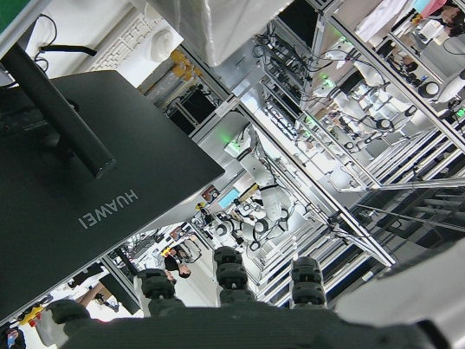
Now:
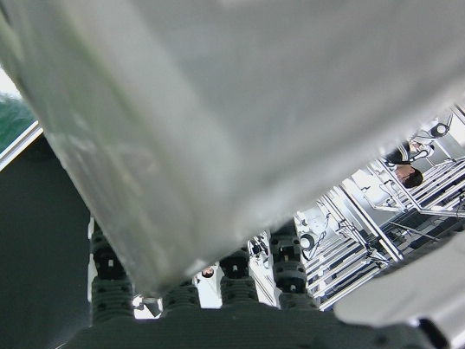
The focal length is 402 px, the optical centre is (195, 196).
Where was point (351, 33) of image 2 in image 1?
out of view
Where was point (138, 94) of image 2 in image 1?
out of view
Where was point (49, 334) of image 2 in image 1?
[5, 299]
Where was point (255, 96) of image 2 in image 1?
out of view
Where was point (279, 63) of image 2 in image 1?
out of view
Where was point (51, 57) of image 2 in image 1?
out of view
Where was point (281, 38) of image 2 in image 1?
out of view
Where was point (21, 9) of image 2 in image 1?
out of view
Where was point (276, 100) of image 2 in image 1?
out of view
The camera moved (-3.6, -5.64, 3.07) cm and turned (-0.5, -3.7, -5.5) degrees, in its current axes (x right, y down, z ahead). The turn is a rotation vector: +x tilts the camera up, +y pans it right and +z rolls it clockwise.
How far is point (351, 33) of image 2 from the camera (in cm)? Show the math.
Same point in image 1: out of view, so can't triangulate
Estimated depth: about 11.5 cm
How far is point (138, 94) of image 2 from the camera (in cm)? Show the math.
Same point in image 1: out of view, so can't triangulate
Estimated depth: about 10.5 cm
